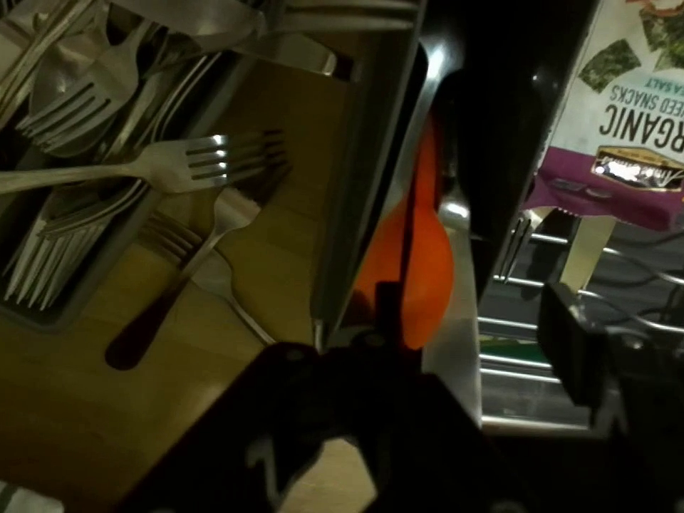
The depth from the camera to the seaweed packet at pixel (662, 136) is 236 millimeters.
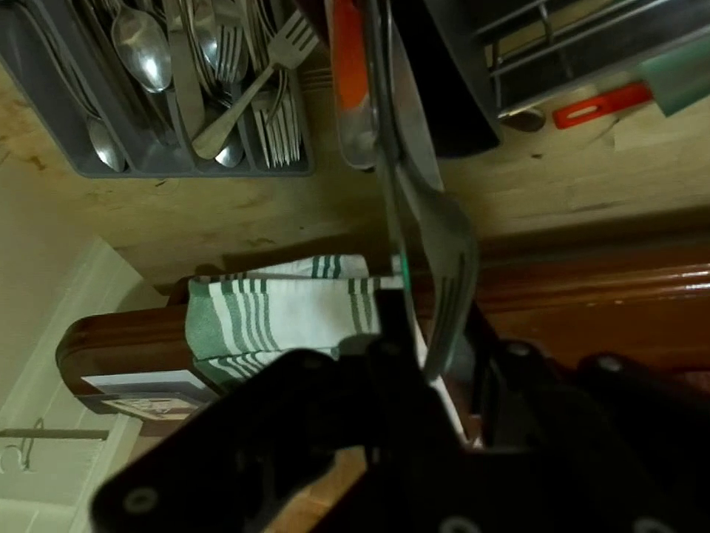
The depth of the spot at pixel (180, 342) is 571 millimeters.
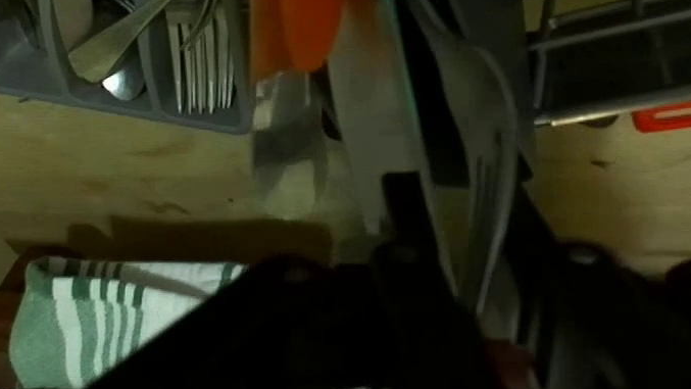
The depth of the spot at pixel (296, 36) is 200 millimeters.
